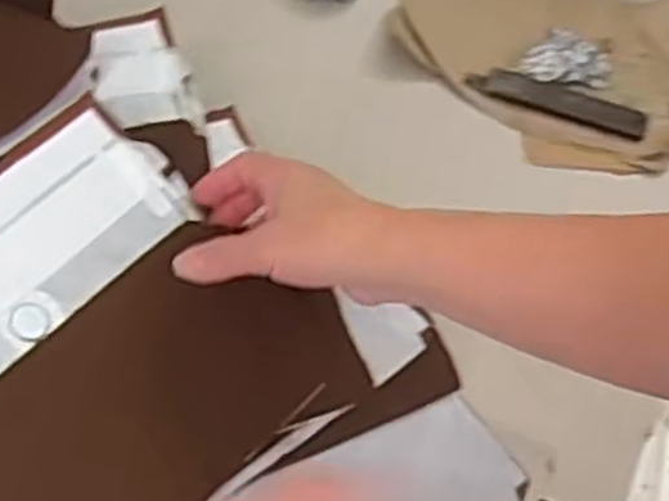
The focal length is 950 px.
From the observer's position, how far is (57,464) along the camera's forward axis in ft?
1.639

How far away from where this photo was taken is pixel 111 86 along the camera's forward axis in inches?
23.41

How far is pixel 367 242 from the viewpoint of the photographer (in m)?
0.473

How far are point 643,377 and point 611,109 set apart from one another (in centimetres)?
35.7

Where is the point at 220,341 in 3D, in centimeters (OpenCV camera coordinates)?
(-6.9, 5.4, 56.0)

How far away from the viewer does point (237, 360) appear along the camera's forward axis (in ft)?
1.844

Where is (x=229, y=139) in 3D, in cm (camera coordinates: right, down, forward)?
(-7.2, -7.6, 64.0)

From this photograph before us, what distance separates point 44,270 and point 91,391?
73 mm

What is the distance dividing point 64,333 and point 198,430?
0.095 metres

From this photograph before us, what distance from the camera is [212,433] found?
546 mm

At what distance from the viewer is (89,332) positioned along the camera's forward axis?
0.527 meters

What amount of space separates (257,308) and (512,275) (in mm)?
180

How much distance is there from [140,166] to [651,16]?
46.1 centimetres

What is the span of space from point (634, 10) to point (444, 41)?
0.506ft

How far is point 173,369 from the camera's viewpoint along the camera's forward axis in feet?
1.786

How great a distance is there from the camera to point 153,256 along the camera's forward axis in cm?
54.8

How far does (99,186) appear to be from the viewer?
54.4 centimetres

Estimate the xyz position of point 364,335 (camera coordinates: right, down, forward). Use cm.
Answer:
(1.6, 5.2, 58.9)
